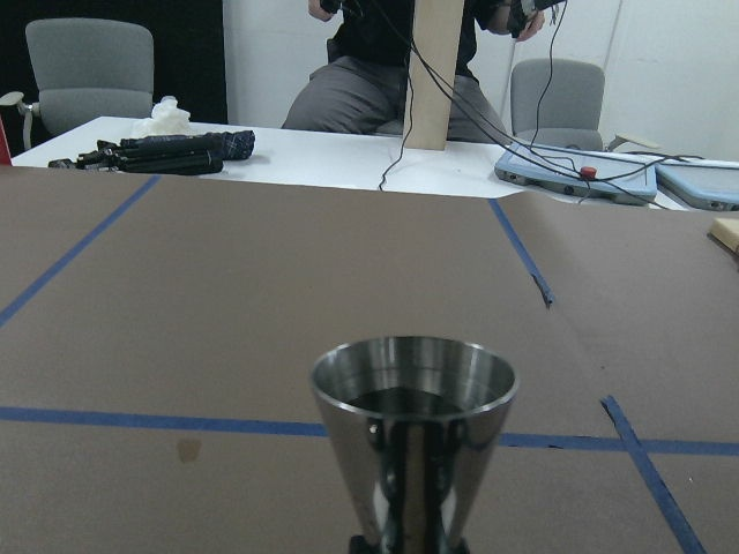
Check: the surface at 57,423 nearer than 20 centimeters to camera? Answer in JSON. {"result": false}
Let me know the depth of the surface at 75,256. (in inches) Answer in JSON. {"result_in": 17.9}
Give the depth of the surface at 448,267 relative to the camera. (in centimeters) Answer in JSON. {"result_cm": 48.6}
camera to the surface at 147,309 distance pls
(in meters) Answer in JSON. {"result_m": 0.392}
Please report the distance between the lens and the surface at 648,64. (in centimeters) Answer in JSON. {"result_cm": 239.4}
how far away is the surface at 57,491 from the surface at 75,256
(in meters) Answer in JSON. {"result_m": 0.256}
